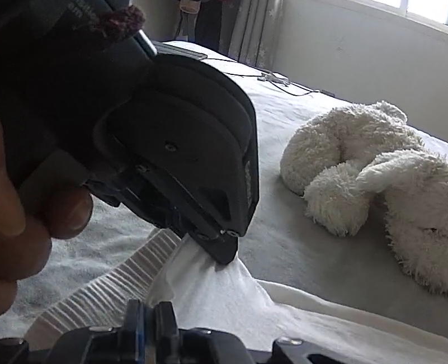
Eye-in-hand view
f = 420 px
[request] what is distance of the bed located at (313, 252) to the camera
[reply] The bed located at (313, 252) sits about 0.338 meters away.
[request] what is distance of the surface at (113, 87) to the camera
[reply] The surface at (113, 87) sits about 0.110 meters away.
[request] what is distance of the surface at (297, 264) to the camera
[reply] The surface at (297, 264) sits about 0.314 meters away.
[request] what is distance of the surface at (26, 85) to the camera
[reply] The surface at (26, 85) sits about 0.099 meters away.
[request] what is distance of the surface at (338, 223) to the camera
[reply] The surface at (338, 223) sits about 0.373 meters away.
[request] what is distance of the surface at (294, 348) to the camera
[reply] The surface at (294, 348) sits about 0.086 meters away.
